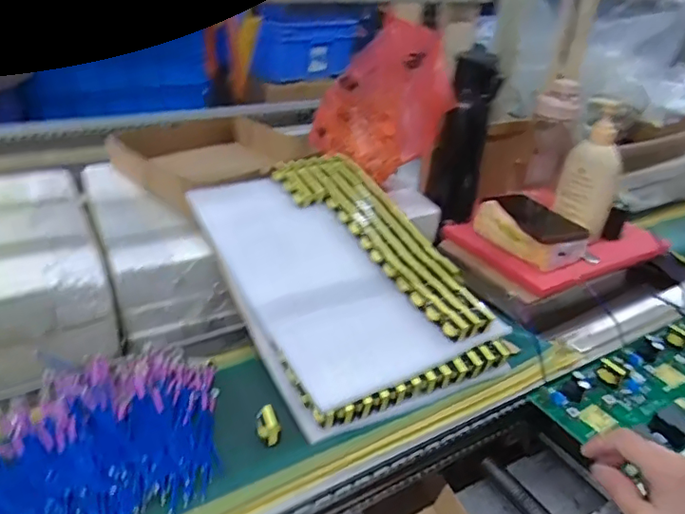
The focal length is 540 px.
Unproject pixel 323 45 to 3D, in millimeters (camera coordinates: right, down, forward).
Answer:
(-75, -845, 2145)

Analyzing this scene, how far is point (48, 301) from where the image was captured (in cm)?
55.2

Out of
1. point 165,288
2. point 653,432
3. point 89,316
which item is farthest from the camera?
point 165,288

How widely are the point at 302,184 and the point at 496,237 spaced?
0.948 feet

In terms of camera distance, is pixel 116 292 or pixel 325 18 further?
pixel 325 18

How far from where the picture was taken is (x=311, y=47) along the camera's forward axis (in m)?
2.17

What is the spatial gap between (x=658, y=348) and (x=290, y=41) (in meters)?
1.91

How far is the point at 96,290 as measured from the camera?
57.7cm

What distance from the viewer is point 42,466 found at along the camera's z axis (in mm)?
413

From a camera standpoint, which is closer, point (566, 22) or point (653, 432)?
point (653, 432)

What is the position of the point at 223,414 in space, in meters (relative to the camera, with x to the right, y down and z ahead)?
(-0.109, 0.145, 0.494)

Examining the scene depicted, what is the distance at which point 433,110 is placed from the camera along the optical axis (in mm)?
790

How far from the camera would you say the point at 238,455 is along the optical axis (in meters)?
0.45

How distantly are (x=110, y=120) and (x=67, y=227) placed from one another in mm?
656

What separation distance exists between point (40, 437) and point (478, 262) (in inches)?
22.38

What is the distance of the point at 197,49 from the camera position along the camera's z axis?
1.93 m

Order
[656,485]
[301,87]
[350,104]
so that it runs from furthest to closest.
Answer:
[301,87]
[350,104]
[656,485]

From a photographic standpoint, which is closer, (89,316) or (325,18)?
(89,316)

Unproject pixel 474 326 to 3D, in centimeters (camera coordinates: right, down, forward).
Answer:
(13.2, 6.9, 53.4)

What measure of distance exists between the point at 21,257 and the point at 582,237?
669mm

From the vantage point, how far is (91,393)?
467 millimetres

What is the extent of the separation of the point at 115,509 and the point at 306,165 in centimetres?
45.3

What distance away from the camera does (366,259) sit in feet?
2.04
